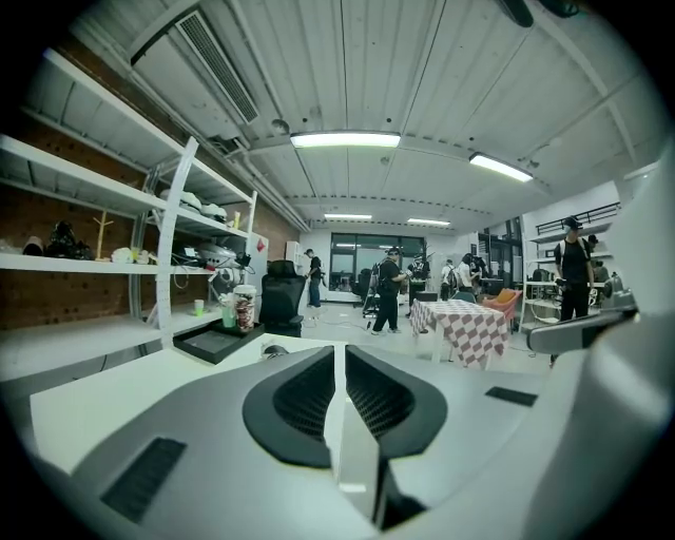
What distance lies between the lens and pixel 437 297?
152.8 cm

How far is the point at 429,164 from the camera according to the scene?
2.15 meters

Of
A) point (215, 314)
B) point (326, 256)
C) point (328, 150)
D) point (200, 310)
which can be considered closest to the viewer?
point (200, 310)

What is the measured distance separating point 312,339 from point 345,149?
2.97 metres

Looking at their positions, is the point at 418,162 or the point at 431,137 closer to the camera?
the point at 431,137

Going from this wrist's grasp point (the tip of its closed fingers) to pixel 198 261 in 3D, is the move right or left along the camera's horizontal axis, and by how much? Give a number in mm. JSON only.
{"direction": "left", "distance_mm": 1144}

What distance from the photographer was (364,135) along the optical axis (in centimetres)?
136.6

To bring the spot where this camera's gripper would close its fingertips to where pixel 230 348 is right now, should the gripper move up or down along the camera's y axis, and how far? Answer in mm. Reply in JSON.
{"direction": "down", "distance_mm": 209}

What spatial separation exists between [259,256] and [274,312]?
881 millimetres

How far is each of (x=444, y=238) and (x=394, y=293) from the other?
3656mm

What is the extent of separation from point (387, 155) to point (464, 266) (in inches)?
102.16

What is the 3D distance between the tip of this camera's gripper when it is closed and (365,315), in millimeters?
3892

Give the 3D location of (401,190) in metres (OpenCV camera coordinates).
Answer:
(1.319, -1.689, 3.115)

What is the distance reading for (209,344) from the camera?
0.45m

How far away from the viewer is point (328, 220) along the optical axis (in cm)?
478.8

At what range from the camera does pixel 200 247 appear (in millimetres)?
1307

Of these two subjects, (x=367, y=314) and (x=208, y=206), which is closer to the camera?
(x=208, y=206)

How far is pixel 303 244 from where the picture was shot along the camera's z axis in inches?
194.46

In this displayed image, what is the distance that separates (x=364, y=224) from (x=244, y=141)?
377.3 centimetres

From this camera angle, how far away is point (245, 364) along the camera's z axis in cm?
39.1

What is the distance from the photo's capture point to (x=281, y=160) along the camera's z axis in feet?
7.63

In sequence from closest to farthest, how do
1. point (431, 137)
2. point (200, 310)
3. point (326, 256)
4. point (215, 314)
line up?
point (200, 310)
point (215, 314)
point (431, 137)
point (326, 256)

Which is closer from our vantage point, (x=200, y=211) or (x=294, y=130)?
(x=200, y=211)

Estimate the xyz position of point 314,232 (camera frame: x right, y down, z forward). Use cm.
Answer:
(-80.2, -113.6, 492.4)

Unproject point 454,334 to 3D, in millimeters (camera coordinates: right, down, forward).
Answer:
(844, 495, 984)

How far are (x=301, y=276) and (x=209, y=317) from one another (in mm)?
971

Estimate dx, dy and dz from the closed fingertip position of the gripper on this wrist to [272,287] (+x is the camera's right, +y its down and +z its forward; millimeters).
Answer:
(-737, 153, 1526)
